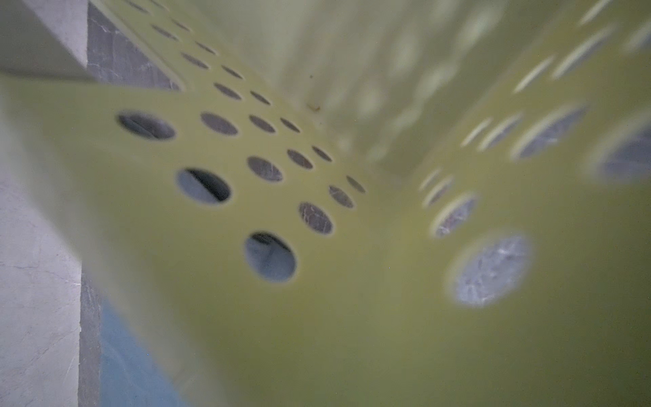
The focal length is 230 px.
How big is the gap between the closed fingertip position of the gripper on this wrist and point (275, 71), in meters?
0.104

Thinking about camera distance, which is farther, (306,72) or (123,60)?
(123,60)

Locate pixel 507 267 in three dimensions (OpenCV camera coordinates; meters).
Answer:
(0.069, 0.021, 0.081)

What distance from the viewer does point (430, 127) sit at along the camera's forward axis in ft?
0.258

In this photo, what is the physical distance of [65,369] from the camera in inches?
12.27

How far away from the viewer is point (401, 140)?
83 millimetres

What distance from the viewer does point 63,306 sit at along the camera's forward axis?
264 mm

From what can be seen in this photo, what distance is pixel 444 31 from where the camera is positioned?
7.2cm

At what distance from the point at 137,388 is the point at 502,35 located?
35.5cm

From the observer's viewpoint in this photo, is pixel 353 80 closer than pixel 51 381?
Yes

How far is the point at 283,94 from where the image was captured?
0.317 feet

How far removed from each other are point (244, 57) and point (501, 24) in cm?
9.2

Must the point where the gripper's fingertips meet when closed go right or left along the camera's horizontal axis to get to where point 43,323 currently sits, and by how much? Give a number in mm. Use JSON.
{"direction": "left", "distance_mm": 300}

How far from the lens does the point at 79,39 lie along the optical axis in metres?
0.150

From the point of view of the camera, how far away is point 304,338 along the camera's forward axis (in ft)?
0.092

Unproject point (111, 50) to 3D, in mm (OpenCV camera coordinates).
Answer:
(-123, -88, 140)

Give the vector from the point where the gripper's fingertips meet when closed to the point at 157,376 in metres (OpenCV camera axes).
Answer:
(-0.137, 0.095, 0.110)

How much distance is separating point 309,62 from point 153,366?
0.262 meters

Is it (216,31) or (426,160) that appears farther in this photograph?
(216,31)

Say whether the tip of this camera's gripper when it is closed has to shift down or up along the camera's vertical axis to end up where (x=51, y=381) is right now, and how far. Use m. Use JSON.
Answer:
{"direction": "down", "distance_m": 0.171}

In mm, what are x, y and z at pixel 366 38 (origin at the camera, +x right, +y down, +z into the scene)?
(19, -55, 81)

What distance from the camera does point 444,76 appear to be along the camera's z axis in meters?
0.074

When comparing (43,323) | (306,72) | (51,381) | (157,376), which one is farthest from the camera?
(51,381)

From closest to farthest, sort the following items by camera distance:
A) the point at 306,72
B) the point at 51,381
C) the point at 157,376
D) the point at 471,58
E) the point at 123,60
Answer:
1. the point at 471,58
2. the point at 306,72
3. the point at 123,60
4. the point at 157,376
5. the point at 51,381

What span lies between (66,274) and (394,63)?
1.186 ft

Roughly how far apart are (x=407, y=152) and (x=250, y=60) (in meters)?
0.076

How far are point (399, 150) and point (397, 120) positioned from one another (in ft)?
0.034
